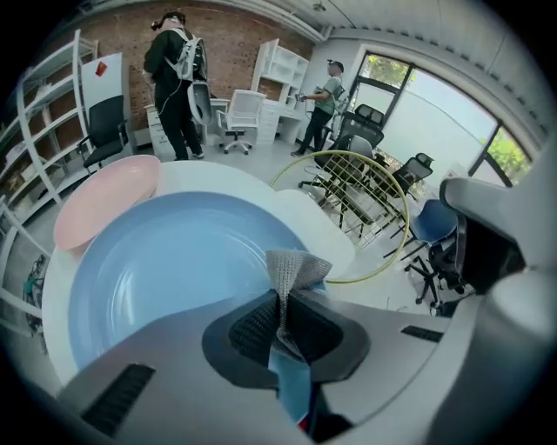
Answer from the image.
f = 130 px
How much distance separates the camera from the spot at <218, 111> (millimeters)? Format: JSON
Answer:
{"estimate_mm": 1372}
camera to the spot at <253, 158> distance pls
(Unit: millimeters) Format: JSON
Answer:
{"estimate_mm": 1805}
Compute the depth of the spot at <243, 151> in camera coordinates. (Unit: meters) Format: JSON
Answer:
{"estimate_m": 1.885}
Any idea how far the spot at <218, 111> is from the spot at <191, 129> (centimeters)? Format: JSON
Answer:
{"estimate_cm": 45.9}
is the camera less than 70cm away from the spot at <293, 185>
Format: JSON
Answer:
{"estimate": false}
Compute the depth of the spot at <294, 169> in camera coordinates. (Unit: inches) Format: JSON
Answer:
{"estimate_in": 74.2}
